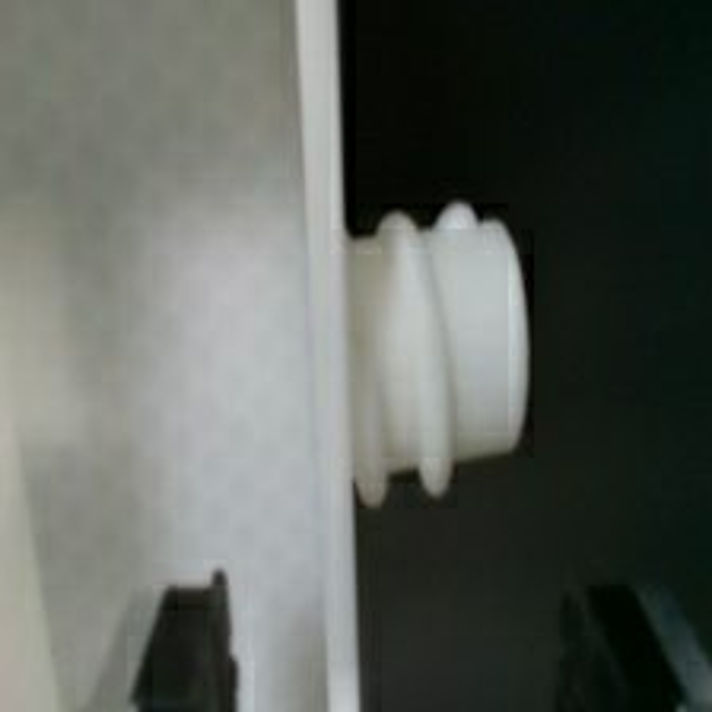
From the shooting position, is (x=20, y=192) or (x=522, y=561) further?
(x=522, y=561)

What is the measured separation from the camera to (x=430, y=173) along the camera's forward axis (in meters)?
0.10

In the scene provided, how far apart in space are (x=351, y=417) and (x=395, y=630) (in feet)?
0.20

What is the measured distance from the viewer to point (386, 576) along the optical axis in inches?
4.63

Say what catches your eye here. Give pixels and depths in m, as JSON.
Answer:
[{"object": "white cabinet wall", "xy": [160, 319], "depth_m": 0.100}, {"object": "round white ribbed knob", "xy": [446, 351], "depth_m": 0.071}]

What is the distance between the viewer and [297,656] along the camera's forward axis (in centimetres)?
11.8

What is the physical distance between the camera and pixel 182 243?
98 mm

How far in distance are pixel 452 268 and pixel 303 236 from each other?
38 mm

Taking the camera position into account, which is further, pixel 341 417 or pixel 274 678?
pixel 274 678

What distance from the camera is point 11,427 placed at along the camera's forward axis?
0.10 metres

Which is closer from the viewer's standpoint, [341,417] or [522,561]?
[341,417]

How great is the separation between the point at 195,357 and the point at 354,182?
3.8cm

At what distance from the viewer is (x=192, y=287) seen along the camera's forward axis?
100mm

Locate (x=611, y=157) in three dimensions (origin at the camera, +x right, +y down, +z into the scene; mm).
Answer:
(53, -23, 107)

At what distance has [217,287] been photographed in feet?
0.33

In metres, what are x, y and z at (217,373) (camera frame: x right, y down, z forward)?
(-0.030, 0.003, 0.104)

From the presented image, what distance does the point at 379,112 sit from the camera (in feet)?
0.33
